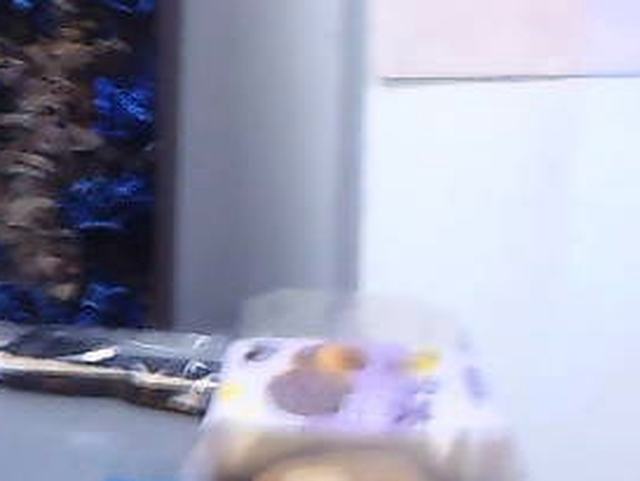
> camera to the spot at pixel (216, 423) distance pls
223 millimeters
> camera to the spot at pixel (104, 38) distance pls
665 millimeters
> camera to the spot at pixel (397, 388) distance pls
234 millimeters
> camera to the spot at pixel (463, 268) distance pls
604 millimeters
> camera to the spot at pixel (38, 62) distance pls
664 millimeters
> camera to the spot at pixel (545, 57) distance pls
582 millimeters
